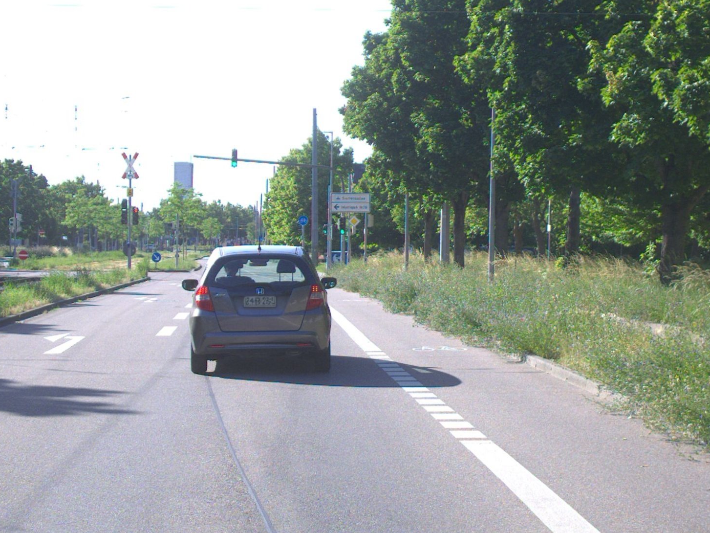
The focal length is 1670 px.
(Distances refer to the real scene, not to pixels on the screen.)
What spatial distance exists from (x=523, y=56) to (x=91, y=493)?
26.2 metres

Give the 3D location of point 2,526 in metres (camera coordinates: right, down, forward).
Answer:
(-1.91, 1.40, 9.06)

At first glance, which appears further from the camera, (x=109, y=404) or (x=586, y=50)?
(x=586, y=50)

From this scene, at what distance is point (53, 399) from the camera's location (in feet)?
54.2

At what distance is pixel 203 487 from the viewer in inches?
412

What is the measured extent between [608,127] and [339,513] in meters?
30.8

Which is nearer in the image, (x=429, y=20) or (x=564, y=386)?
(x=564, y=386)

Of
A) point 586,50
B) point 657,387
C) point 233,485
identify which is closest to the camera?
point 233,485

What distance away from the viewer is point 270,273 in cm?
1882

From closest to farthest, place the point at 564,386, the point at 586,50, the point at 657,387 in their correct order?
1. the point at 657,387
2. the point at 564,386
3. the point at 586,50

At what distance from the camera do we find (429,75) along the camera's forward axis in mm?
58049

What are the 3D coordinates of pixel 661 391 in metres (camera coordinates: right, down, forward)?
(2.36, 0.96, 12.88)

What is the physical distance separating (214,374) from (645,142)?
52.9 ft

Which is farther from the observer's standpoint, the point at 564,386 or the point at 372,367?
the point at 372,367

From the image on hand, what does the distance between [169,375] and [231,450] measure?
6.92 meters

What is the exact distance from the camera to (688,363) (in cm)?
1507

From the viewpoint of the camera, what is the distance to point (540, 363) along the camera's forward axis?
20996 mm

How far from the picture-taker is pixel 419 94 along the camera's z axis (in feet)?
192

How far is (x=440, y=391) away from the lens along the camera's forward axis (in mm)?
17429

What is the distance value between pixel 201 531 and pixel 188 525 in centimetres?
34

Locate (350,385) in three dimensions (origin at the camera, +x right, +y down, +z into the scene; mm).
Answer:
(-47, 1272, 18007)

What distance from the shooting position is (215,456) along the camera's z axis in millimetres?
12132

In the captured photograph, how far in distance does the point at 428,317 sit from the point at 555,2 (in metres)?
8.34
